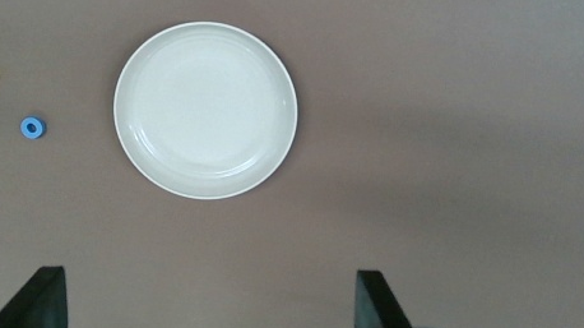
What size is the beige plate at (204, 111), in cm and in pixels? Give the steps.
Actual size ≈ 20.0 cm
Edge pixels: (114, 111), (297, 111)
Size in the image = 297 - 114 = 183 px
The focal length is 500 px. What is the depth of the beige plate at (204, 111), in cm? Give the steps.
Distance from the camera = focal length · actual size / size in the image = 500 · 20.0 / 183 = 54.6 cm
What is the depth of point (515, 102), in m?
0.543
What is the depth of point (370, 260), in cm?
59.3
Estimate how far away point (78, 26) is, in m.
0.541
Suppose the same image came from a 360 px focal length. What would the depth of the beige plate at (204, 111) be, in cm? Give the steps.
Distance from the camera = focal length · actual size / size in the image = 360 · 20.0 / 183 = 39.3 cm
